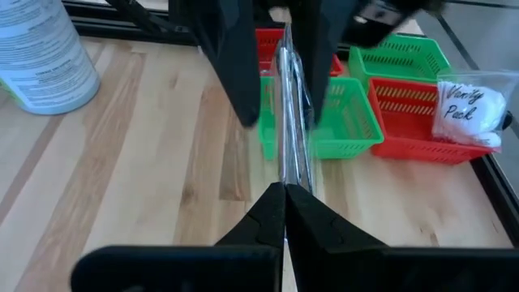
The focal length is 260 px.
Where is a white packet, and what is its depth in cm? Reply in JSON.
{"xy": [469, 109], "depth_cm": 33.2}
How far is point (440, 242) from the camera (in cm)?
31.0
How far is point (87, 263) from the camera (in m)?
0.04
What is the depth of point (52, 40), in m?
0.29
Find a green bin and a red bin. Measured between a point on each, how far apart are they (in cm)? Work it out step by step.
Green bin: pixel (349, 113), depth ≈ 38.2 cm
Red bin: pixel (422, 122), depth ≈ 41.5 cm
Offset across the image ≈ 12.8 cm
Depth offset = 41.5 - 38.2 = 3.3 cm
Total distance = √(offset across the image² + depth offset²) = √(12.8² + 3.3²) = 13.2 cm
